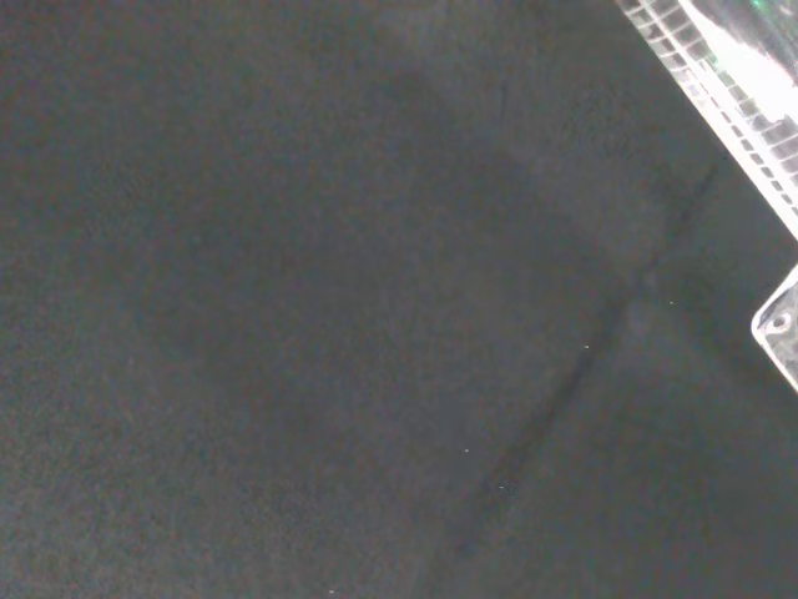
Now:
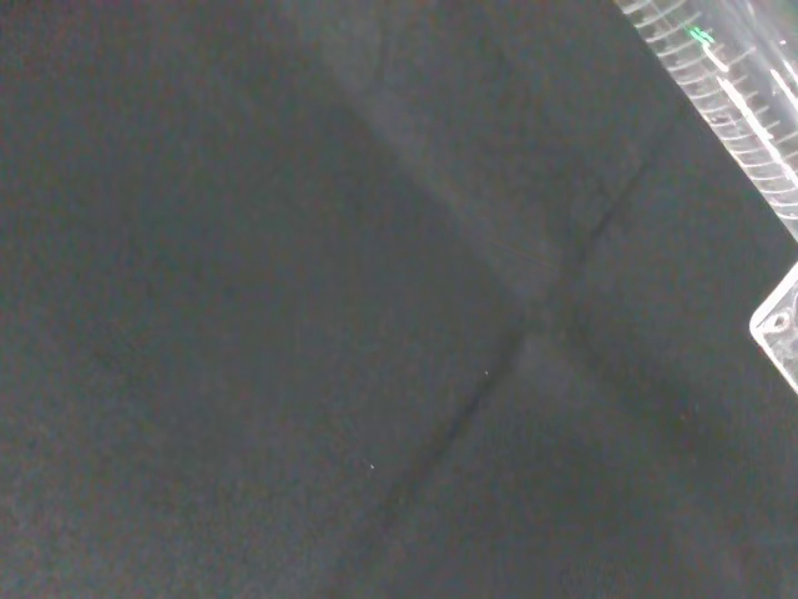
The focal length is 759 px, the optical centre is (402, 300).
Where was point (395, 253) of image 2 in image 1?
[479, 223]
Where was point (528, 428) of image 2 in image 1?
[639, 405]
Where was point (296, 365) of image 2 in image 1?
[381, 342]
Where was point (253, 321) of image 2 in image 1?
[335, 299]
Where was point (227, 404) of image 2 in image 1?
[314, 385]
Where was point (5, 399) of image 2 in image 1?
[96, 385]
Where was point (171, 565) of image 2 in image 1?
[267, 551]
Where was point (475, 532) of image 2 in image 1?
[587, 518]
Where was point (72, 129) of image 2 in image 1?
[146, 115]
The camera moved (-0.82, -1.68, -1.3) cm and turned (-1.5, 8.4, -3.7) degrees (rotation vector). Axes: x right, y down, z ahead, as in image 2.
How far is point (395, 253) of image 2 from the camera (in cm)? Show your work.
Same point in image 1: (479, 223)
Lens distortion: small
With the camera's turn undone = (479, 223) rotated by (1.5, -8.4, 3.7) degrees = (373, 205)
Shift in y = 205 - 253 = -48 px
Pixels from centre = 205 - 300 = -95 px
Depth = (focal length * move down - pixels from centre * move ahead) / shift = (759 * (-1.68) - (-95) * (-1.3)) / (-48) = (-1275.12 - 123.5) / (-48) = -1398.62 / (-48) = 29.1 cm
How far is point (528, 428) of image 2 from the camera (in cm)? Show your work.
Same point in image 1: (639, 405)
Lens distortion: small
With the camera's turn undone = (639, 405) rotated by (1.5, -8.4, 3.7) degrees = (515, 393)
Shift in y = 393 - 428 = -35 px
Pixels from centre = 393 - 300 = 93 px
Depth = (focal length * move down - pixels from centre * move ahead) / shift = (759 * (-1.68) - 93 * (-1.3)) / (-35) = (-1275.12 - (-120.9)) / (-35) = -1154.22 / (-35) = 33.0 cm
